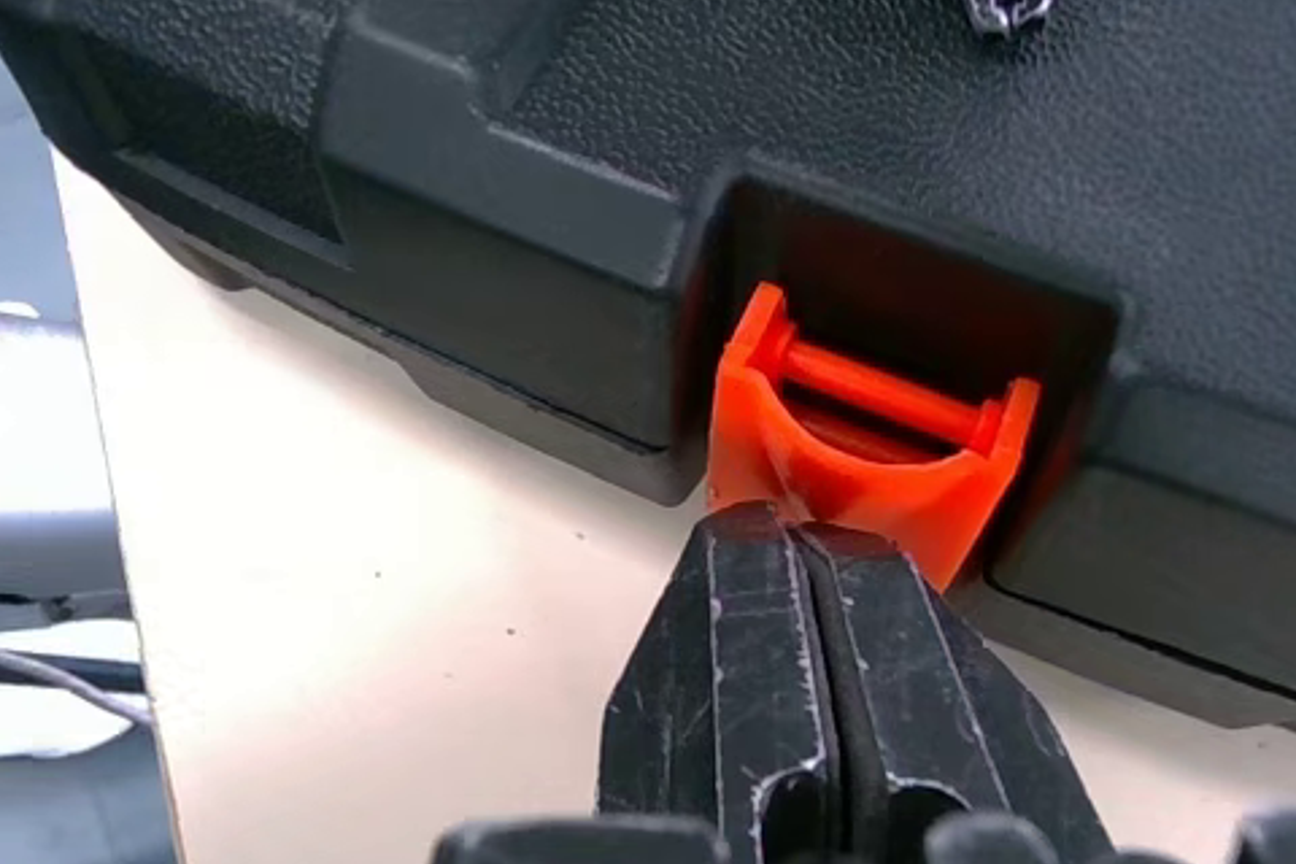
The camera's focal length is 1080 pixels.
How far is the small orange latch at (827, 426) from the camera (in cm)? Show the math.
Actual size ≈ 2.7 cm
Edge pixels: (715, 385), (1006, 493)
Size in pixels = √((1006 - 715)² + (493 - 385)²) = 310 px
Depth = focal length · actual size / size in pixels = 1080 · 2.7 / 310 = 9.4 cm
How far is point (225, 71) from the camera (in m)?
0.102
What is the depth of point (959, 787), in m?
0.061
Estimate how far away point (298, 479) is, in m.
0.154
